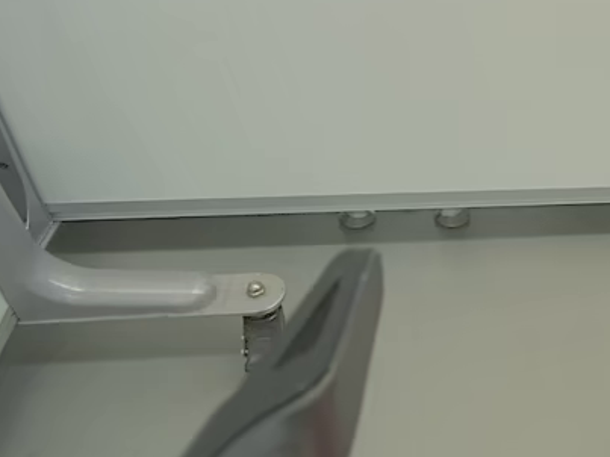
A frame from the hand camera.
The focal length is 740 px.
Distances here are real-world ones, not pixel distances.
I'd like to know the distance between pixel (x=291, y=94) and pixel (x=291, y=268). Roughly 8.2 inches.
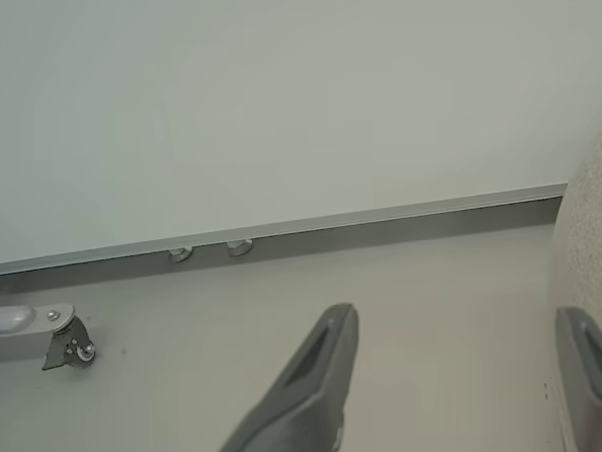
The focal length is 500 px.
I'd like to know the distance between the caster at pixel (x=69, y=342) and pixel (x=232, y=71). Roughly 17.2 inches.
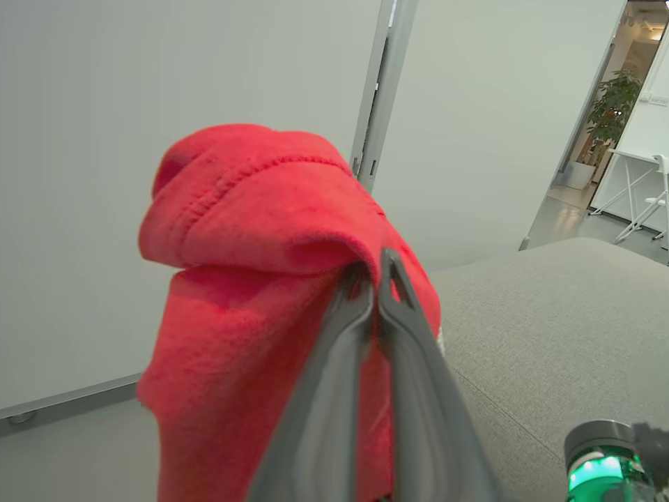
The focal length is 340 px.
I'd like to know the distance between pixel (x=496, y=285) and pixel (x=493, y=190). Roughly 21.3 inches.
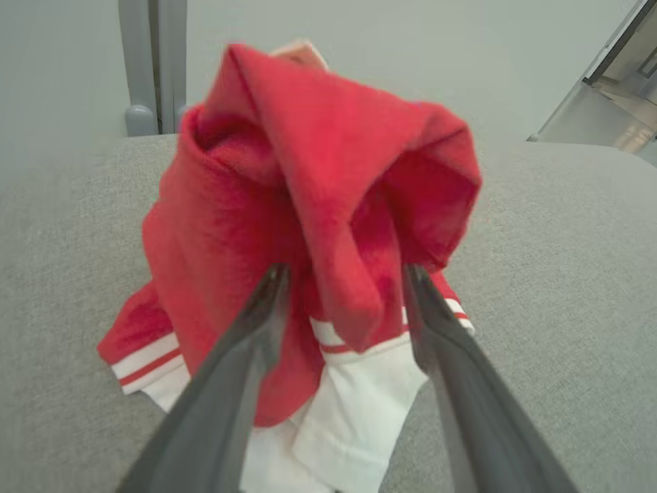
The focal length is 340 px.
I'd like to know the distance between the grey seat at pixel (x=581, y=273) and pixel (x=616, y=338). Roughly 2.4 inches.
